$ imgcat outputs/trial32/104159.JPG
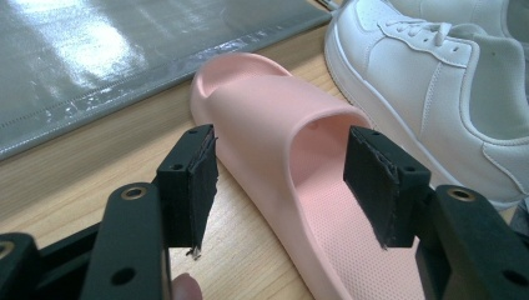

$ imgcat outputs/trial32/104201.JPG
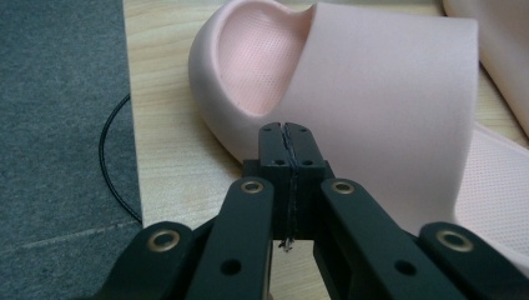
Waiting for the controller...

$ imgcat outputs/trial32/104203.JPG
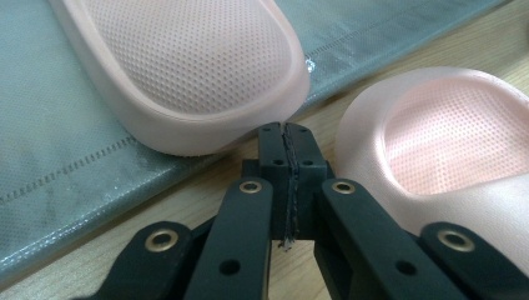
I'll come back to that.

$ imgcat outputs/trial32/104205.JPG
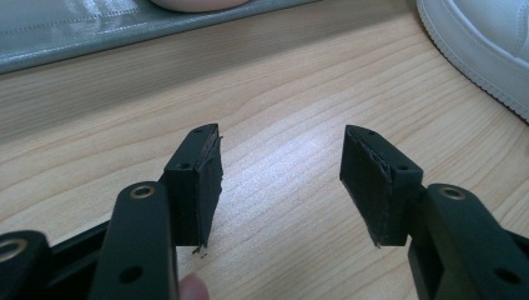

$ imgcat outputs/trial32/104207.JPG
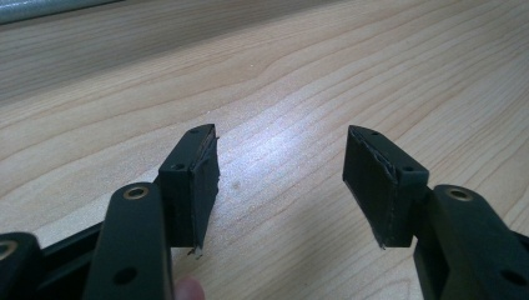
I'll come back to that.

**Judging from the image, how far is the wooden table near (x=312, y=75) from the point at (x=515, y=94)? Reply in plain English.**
Between the wooden table near (x=312, y=75) and the point at (x=515, y=94), the distance is 0.158 m.

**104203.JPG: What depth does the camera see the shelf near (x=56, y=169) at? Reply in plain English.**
Relative to the camera, the shelf near (x=56, y=169) sits at a depth of 0.110 m.

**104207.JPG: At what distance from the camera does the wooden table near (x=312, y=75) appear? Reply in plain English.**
The wooden table near (x=312, y=75) is at a depth of 0.158 m.

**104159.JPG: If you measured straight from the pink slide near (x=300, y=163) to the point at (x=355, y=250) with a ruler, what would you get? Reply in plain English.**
The straight-line distance between the pink slide near (x=300, y=163) and the point at (x=355, y=250) is 0.075 m.

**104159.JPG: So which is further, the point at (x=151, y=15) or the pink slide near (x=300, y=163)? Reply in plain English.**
Of the point at (x=151, y=15) and the pink slide near (x=300, y=163), the more remote from the camera is the point at (x=151, y=15).

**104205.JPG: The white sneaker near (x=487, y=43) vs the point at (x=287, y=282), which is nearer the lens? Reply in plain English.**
Measured from the camera, the closer of the white sneaker near (x=487, y=43) and the point at (x=287, y=282) is the point at (x=287, y=282).

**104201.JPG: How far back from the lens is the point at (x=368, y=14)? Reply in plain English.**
The distance between the camera and the point at (x=368, y=14) comes out to 0.140 m.

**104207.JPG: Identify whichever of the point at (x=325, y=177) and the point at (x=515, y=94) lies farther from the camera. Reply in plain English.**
Of the point at (x=325, y=177) and the point at (x=515, y=94), the one with the larger depth is the point at (x=515, y=94).

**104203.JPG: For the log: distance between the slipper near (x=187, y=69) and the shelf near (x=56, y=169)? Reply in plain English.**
Going straight from the slipper near (x=187, y=69) to the shelf near (x=56, y=169) covers 0.069 m.

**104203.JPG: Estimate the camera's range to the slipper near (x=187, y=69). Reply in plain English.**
Along the camera's viewing axis, the slipper near (x=187, y=69) is 0.101 m out.

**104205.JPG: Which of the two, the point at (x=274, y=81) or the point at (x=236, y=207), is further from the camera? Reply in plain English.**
Out of the point at (x=274, y=81) and the point at (x=236, y=207), the one further from the camera is the point at (x=274, y=81).

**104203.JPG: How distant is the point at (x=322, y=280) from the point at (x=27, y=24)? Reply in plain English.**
The vector from the point at (x=27, y=24) to the point at (x=322, y=280) has a length of 0.189 m.

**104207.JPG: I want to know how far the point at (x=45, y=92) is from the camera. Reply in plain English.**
The depth of the point at (x=45, y=92) is 0.119 m.

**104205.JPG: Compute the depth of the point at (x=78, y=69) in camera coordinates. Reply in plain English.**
The distance between the lens and the point at (x=78, y=69) is 0.157 m.

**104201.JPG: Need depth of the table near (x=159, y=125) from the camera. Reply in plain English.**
In camera coordinates, the table near (x=159, y=125) has a depth of 0.156 m.

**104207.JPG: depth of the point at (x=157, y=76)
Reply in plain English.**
The distance between the lens and the point at (x=157, y=76) is 0.135 m.

